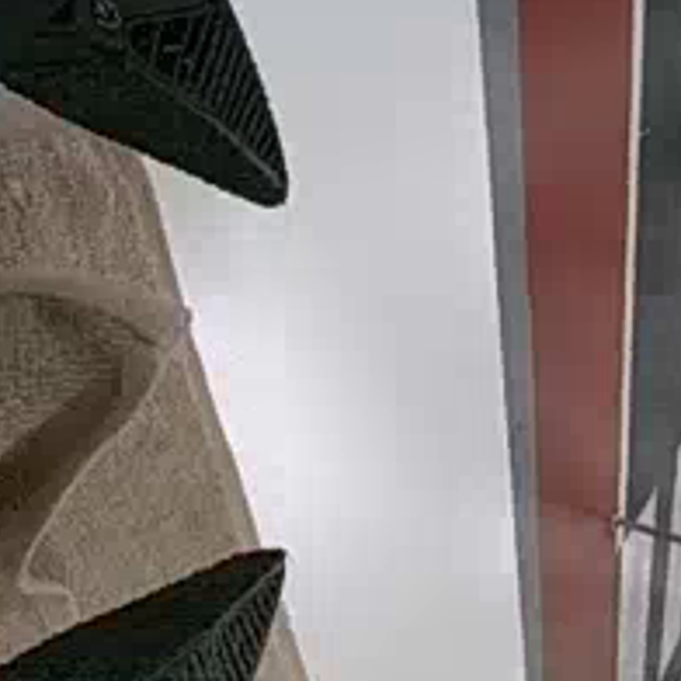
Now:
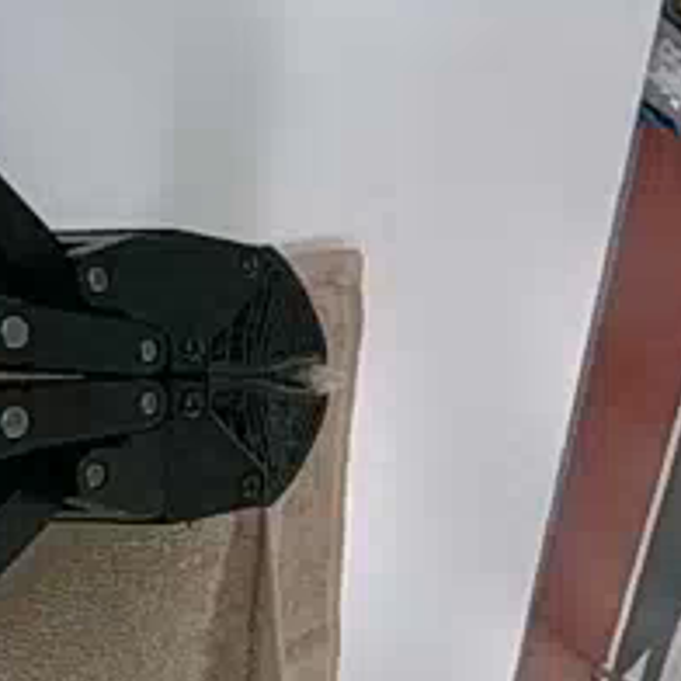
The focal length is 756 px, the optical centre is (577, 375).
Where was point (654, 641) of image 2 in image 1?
[658, 480]
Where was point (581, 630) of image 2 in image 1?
[585, 489]
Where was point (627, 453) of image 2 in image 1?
[585, 306]
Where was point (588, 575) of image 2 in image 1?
[579, 434]
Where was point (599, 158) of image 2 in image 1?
out of view
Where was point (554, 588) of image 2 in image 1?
[549, 456]
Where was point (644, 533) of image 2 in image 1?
[623, 381]
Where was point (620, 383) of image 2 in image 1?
[560, 236]
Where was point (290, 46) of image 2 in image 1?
out of view
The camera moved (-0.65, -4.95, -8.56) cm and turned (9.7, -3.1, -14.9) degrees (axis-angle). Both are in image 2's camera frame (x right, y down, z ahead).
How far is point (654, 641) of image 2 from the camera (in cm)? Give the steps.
In image 1: (658, 480)
Lens distortion: small
With the camera's turn undone = (658, 480) rotated by (-9.7, 3.1, 14.9) degrees = (655, 639)
Shift in y = 639 - 641 = -2 px, too small to triangulate
Depth by eye ~ 438.1 cm
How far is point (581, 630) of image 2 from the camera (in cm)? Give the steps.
In image 1: (585, 489)
Lens distortion: small
With the camera's turn undone = (585, 489) rotated by (-9.7, 3.1, 14.9) degrees = (579, 627)
Shift in y = 627 - 630 = -3 px, too small to triangulate
Depth by eye ~ 335.8 cm
